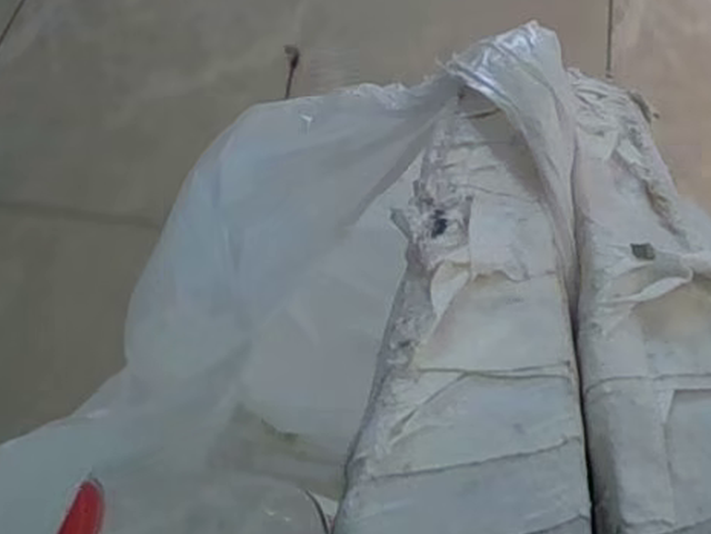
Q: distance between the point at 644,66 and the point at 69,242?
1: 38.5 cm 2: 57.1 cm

2

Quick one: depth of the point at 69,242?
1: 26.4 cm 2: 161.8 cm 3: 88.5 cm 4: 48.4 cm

3

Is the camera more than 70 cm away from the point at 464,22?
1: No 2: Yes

2

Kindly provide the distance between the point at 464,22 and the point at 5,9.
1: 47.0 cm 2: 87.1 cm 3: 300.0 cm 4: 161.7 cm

1

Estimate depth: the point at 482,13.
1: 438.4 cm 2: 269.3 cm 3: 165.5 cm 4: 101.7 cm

4

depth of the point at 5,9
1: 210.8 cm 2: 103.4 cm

2

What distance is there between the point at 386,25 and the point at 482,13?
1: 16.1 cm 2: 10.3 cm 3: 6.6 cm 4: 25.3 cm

2

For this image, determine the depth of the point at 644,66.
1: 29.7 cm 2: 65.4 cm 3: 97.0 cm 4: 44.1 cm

3

